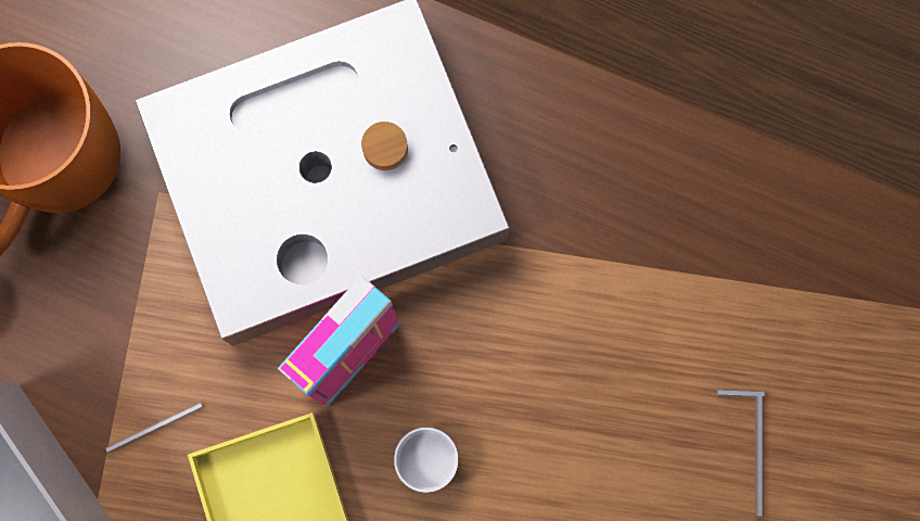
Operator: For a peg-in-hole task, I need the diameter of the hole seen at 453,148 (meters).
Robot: 0.004
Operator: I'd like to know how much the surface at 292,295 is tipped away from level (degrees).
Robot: 0
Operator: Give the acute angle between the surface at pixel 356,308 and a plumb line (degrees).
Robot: 90
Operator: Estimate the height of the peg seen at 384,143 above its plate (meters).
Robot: 0.010
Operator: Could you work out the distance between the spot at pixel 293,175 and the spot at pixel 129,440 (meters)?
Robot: 0.164
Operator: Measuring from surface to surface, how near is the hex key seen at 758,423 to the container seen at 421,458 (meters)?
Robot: 0.142
